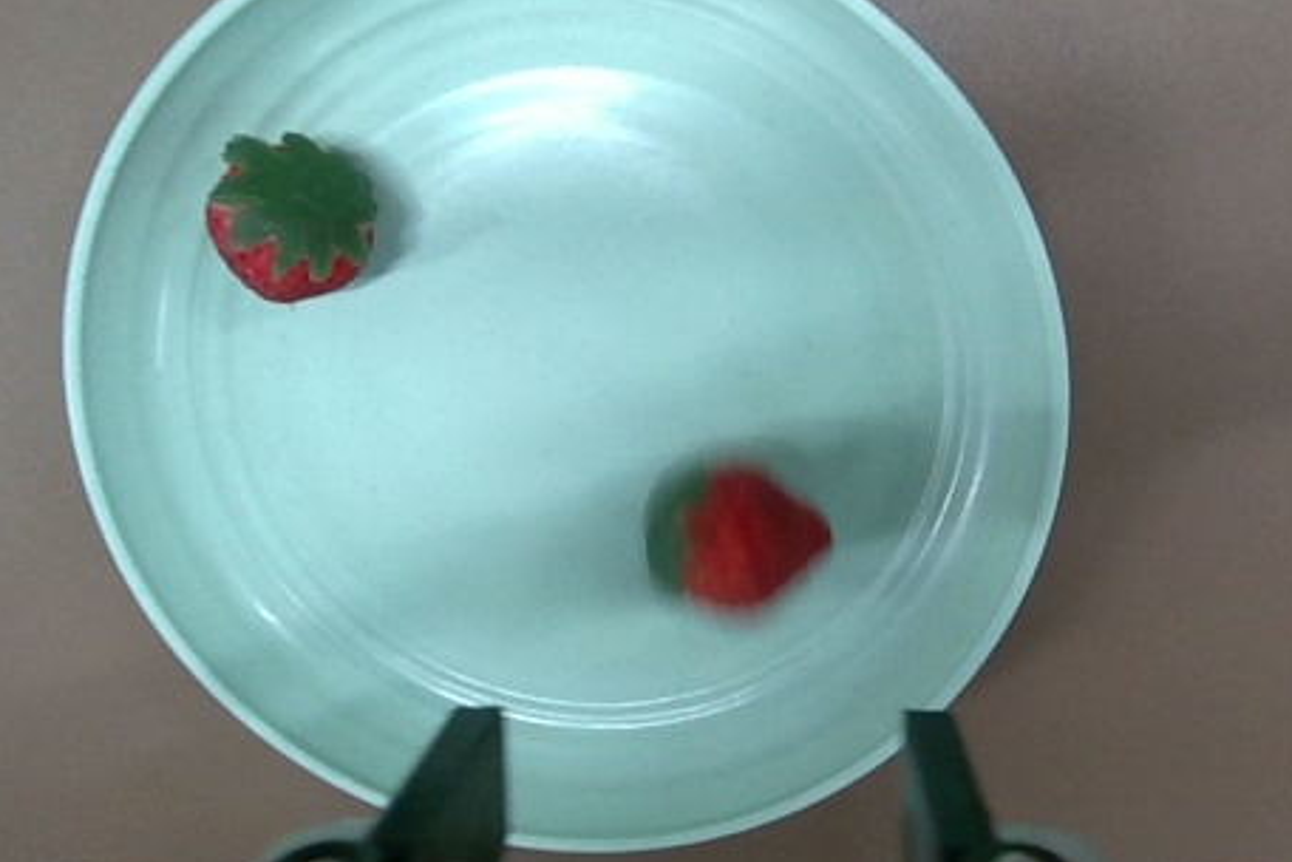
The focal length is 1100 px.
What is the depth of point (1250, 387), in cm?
23.9
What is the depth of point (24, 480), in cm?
25.0
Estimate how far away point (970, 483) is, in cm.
22.9
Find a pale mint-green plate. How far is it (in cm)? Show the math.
Pixel: (695, 219)
Opposite edges: (81, 226), (1053, 506)
Apparent span = sqrt((1053 - 81)^2 + (506 - 226)^2) = 1012 px
Real span: about 19.5 cm
Depth = focal length * real span / apparent span = 1100 * 19.5 / 1012 = 21.2 cm
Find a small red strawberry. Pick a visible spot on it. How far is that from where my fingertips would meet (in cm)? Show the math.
Where the fingertips would meet: pixel (702, 762), depth: about 16.4 cm
Small red strawberry: pixel (293, 208), depth: about 20.6 cm
Ahead = object depth - fingertip depth = 20.6 - 16.4 = 4.2 cm
Right of the fingertips: about -8.0 cm
Down from the fingertips: about -8.8 cm
Distance = sqrt(ahead^2 + right^2 + down^2) = sqrt(4.2^2 + (-8.0)^2 + (-8.8)^2) = 12.6 cm
